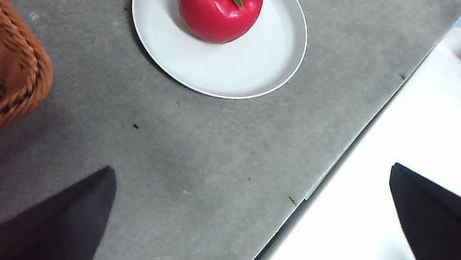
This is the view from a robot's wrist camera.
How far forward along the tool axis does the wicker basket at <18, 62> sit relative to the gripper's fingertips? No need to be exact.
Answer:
Around 15 centimetres.
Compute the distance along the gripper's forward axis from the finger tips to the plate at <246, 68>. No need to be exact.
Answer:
Around 26 centimetres.
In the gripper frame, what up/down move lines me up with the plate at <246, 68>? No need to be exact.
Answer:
5 centimetres down.
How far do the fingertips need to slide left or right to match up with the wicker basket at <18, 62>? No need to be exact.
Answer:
17 centimetres to the left.
